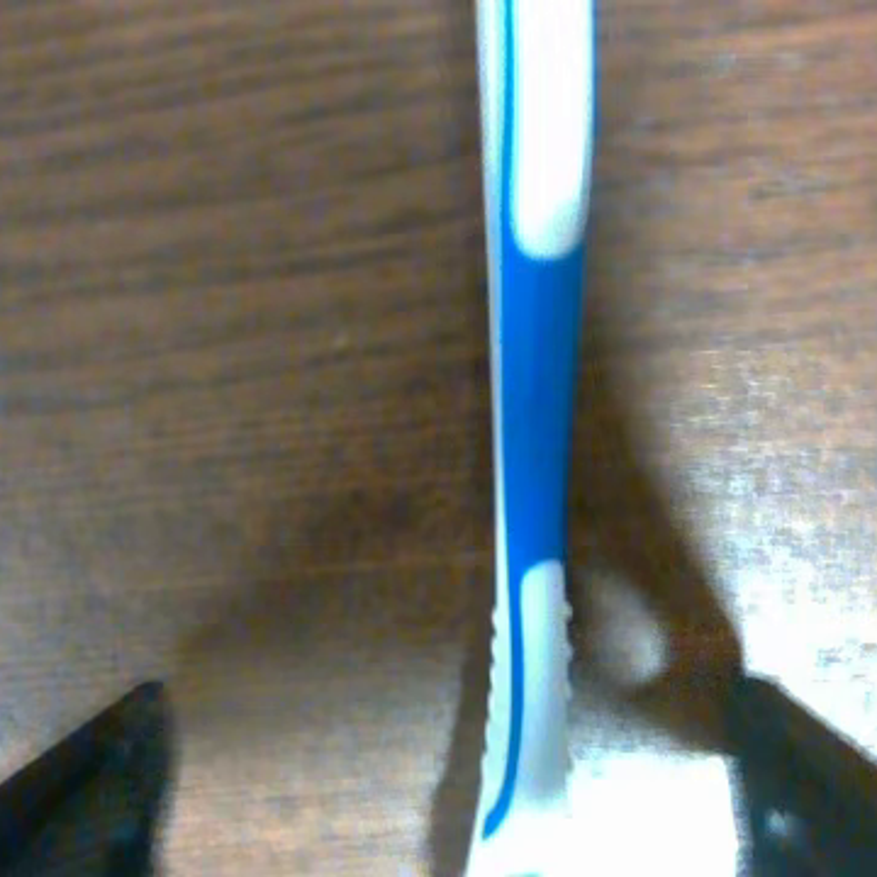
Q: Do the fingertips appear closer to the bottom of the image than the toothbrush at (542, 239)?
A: yes
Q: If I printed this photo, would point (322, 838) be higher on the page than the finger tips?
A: no
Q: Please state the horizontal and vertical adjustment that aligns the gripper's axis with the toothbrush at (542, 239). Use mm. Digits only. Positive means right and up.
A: 11, 57
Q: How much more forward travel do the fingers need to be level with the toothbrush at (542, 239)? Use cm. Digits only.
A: 0.5
